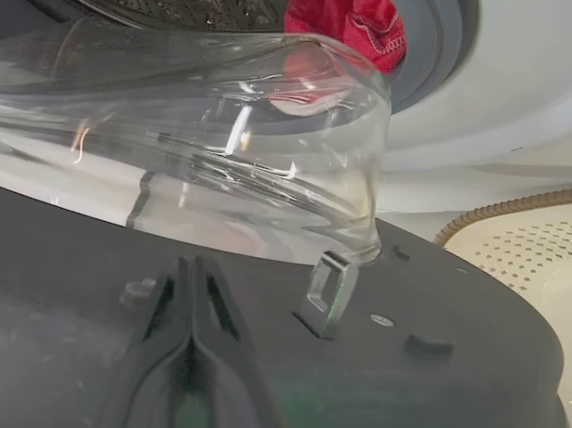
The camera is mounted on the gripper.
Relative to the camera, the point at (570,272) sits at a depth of 19.0 inches.
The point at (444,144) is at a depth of 16.3 inches.
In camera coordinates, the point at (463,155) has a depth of 17.0 inches.
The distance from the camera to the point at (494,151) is 16.2 inches.
